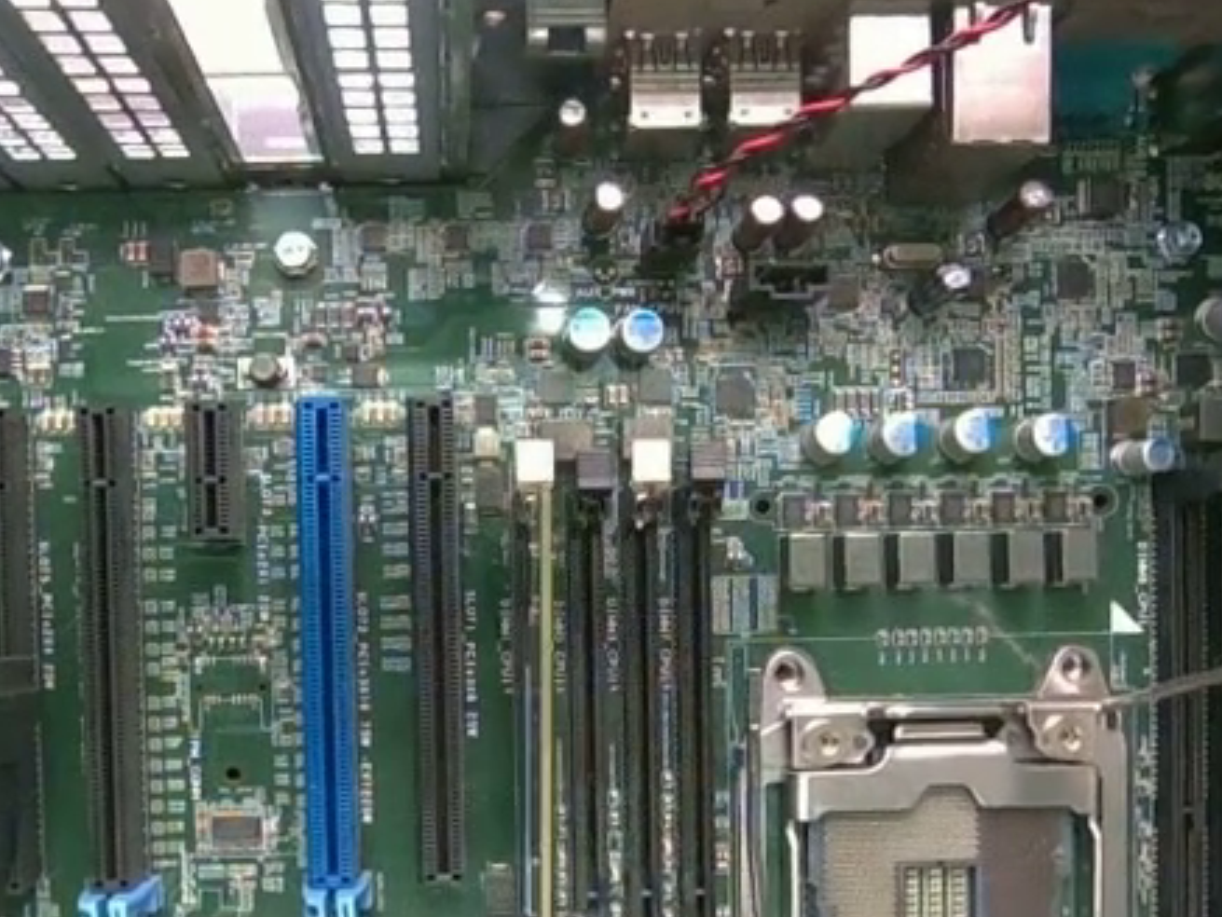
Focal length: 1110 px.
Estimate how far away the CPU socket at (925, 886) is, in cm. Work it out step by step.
Real size: about 7.1 cm
Edges: (774, 893), (1131, 877)
Size in pixels = sqrt((1131 - 774)^2 + (893 - 877)^2) = 357 px
Distance from the camera = focal length * real size / size in pixels = 1110 * 7.1 / 357 = 22.1 cm
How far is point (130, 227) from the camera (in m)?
0.211
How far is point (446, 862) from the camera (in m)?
0.207
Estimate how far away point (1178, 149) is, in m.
0.212
